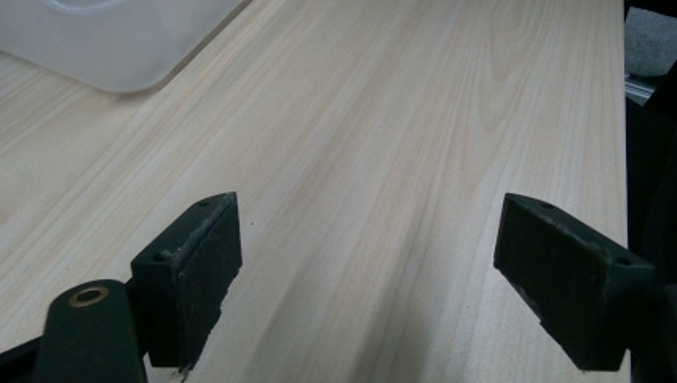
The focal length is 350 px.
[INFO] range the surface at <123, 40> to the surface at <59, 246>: 3 in.
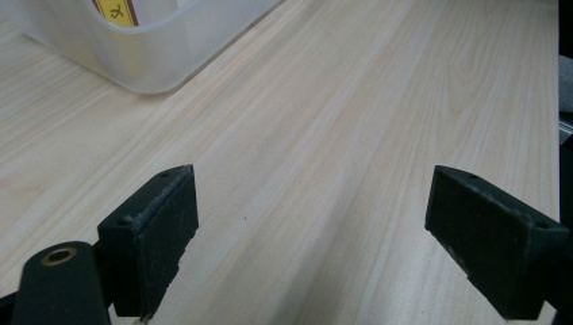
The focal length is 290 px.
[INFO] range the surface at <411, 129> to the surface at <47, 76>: 9 in.
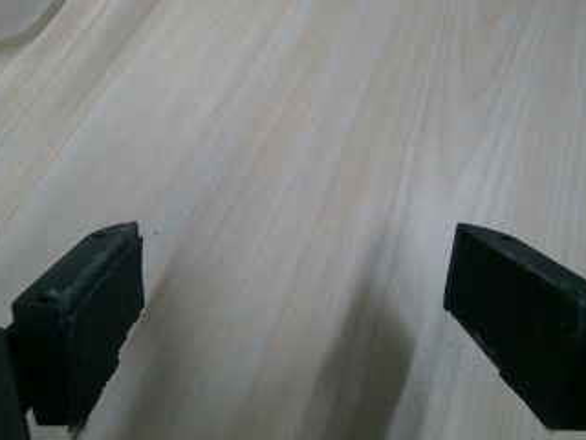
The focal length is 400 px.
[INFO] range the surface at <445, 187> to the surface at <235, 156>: 3 in.
